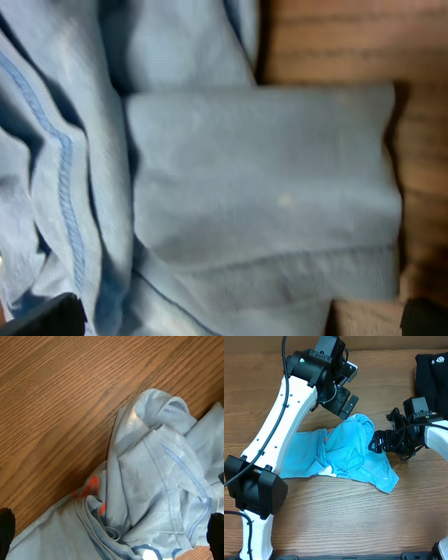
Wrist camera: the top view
The blue T-shirt at pixel (226,189) lies ahead of the gripper tips, along the gripper axis, by 0.018 m.
The lateral move that lines the hand up with the blue T-shirt at pixel (226,189) is 0.005 m left.
